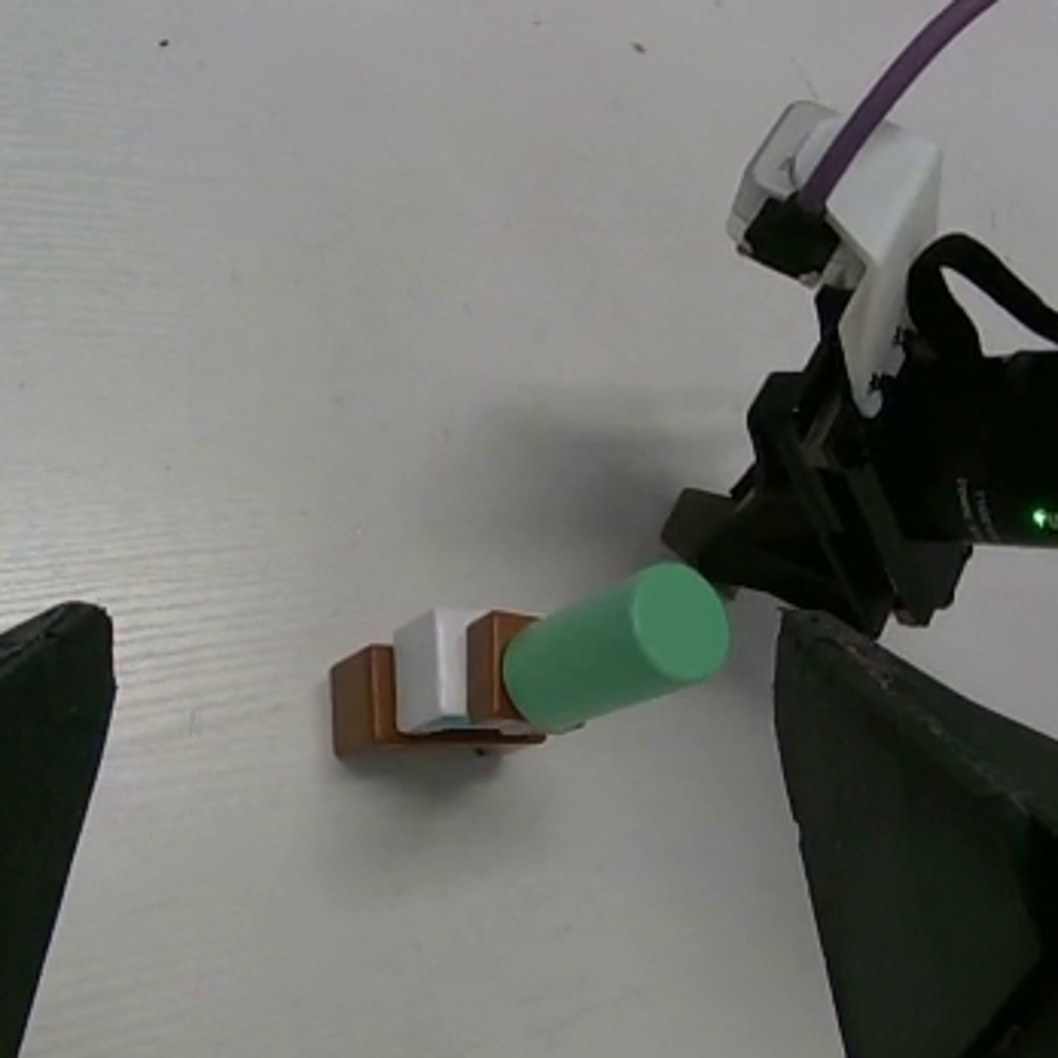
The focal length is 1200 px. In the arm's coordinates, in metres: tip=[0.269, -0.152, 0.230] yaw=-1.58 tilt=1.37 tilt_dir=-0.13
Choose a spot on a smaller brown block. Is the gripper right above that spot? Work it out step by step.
Smaller brown block: pixel (364, 678)
Spot straight below the gripper: (61, 866)
Error right in the picture ~ 0.074 m
Error up in the picture ~ 0.057 m
Picture right, in the arm's axes = (cos(yaw), sin(yaw)) = (cos(-1.58), sin(-1.58)) = (-0.009, -1.000)
Picture up, in the arm's axes = (-sin(yaw), cos(yaw)) = (1.000, -0.009)
Move = error right * picture right + error up * picture up = 0.074 * (-0.009, -1.000) + 0.057 * (1.000, -0.009) = (0.056, -0.075) m
Goal = tip + move = (0.269, -0.152) + (0.056, -0.075) = (0.325, -0.227) m
Length of the move = sqrt(0.056**2 + (-0.075)**2) = 0.094 m
Lined up (within 0.02 m)? 0.094 >= 0.02, so no
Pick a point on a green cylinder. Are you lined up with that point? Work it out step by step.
Green cylinder: pixel (647, 638)
Spot straight below the gripper: (61, 866)
Error right in the picture ~ 0.097 m
Error up in the picture ~ 0.040 m
Picture right, in the arm's axes = (cos(yaw), sin(yaw)) = (cos(-1.58), sin(-1.58)) = (-0.009, -1.000)
Picture up, in the arm's axes = (-sin(yaw), cos(yaw)) = (1.000, -0.009)
Move = error right * picture right + error up * picture up = 0.097 * (-0.009, -1.000) + 0.040 * (1.000, -0.009) = (0.039, -0.097) m
Goal = tip + move = (0.269, -0.152) + (0.039, -0.097) = (0.308, -0.249) m
Length of the move = sqrt(0.039**2 + (-0.097)**2) = 0.105 m
Lined up (within 0.02 m)? 0.105 >= 0.02, so no
